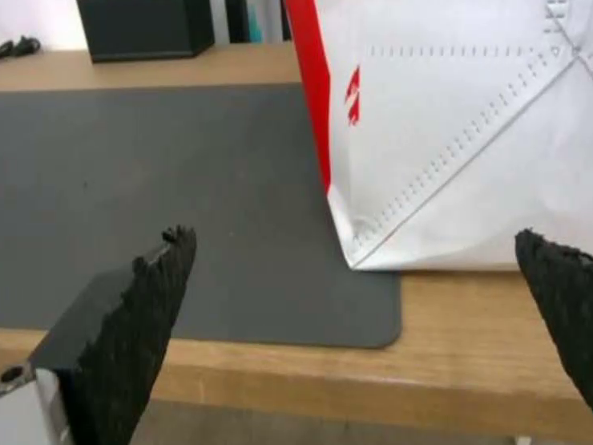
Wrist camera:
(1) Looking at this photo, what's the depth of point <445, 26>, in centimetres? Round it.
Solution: 19
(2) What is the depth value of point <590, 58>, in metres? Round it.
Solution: 0.18
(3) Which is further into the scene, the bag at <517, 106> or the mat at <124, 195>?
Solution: mat
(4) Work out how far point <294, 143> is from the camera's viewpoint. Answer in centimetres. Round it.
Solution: 44
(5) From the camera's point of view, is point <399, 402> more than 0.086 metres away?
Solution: Yes
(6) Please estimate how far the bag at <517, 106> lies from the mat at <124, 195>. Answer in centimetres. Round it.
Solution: 34
